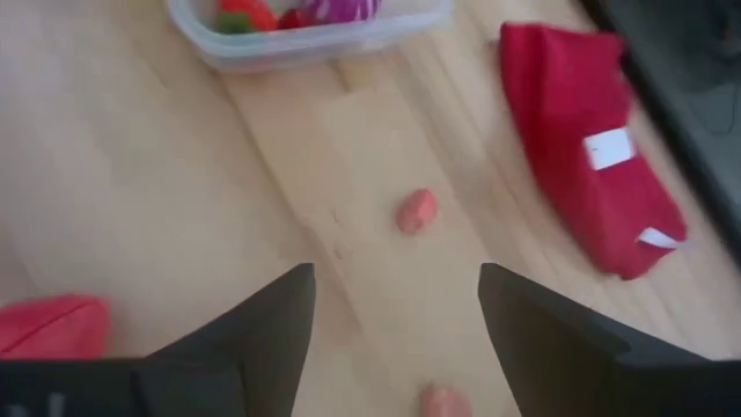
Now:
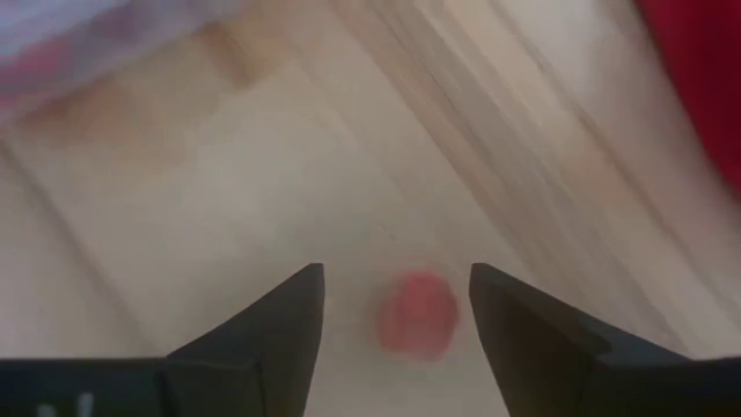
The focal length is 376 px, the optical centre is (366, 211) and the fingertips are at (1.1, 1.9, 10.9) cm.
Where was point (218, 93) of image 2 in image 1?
[335, 91]
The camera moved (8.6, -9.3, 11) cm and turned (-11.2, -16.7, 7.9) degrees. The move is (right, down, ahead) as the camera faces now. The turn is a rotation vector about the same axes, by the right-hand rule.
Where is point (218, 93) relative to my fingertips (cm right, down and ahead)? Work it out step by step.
Match in image 1: (335, 91)
Lens distortion: small
Corrected for the turn = (335, 91) rotated by (11.2, 16.7, -7.9) degrees = (424, -1)
Disparity in x = 424 - 218 = 206 px
Pixels from centre = 424 - 366 = 58 px
Depth = (focal length * move right - pixels from centre * move ahead) / disparity = (376 * 8.6 - 58 * 11) / 206 = (3233.6 - 638) / 206 = 2595.6 / 206 = 12.6 cm
Right of the camera = (x - centre x) * depth / focal length = (218 - 366) * 12.6 / 376 = -5.0 cm
Down from the camera = (y - centre y) * depth / focal length = (93 - 211) * 12.6 / 376 = -4.0 cm
Offset = (right, down, depth) - fingertips = (-5.0, -4.0, 12.6) - (1.1, 1.9, 10.9) = (-6.1, -5.9, 1.7) cm
Between the fingers? no
